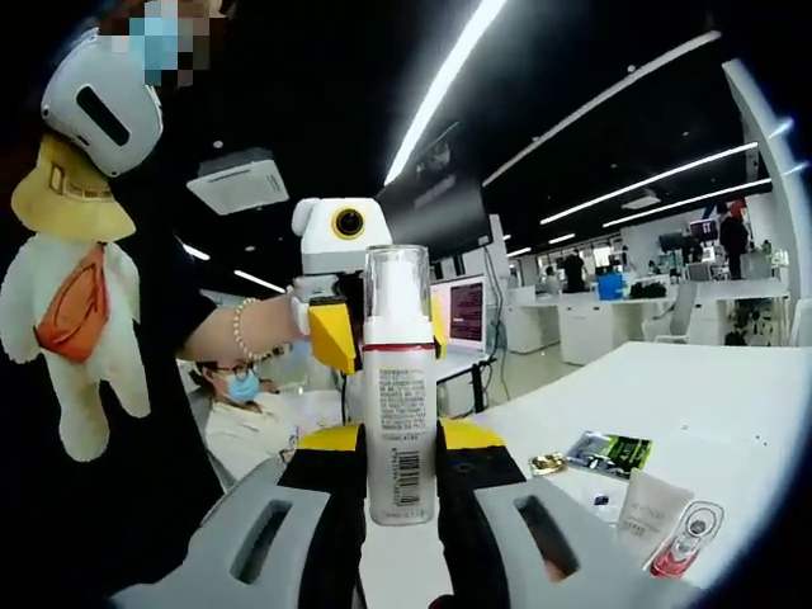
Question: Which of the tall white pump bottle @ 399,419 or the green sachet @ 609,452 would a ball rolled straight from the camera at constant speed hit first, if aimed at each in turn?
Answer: the tall white pump bottle

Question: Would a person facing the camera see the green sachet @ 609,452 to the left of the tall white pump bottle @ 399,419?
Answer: yes

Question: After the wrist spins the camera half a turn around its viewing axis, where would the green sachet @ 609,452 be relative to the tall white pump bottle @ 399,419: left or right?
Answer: left

